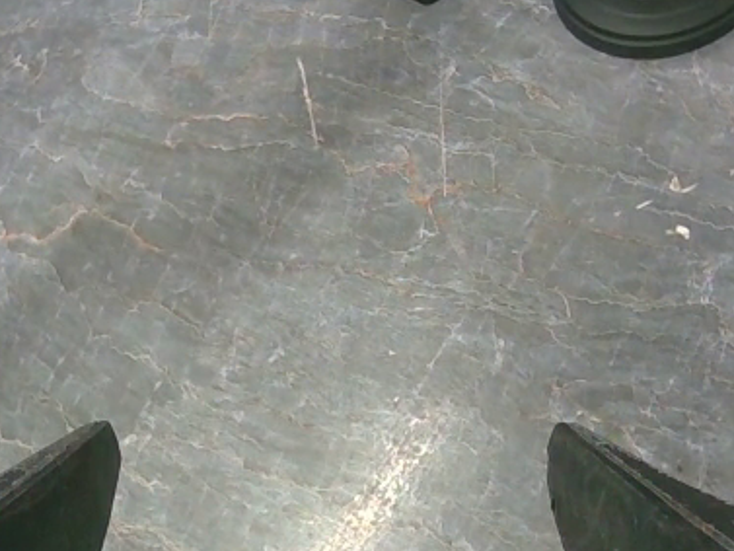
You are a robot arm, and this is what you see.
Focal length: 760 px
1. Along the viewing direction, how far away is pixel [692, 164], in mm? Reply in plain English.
From where the picture was taken, pixel [692, 164] is about 387 mm away.
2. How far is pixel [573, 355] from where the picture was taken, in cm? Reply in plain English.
The camera sees pixel [573, 355] at a depth of 37 cm.
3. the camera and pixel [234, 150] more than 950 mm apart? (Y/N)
N
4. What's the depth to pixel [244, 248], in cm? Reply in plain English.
Seen from the camera, pixel [244, 248] lies at a depth of 46 cm.
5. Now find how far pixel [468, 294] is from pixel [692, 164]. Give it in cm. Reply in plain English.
Going straight from pixel [692, 164] to pixel [468, 294] covers 13 cm.
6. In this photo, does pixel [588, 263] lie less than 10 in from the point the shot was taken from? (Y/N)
N
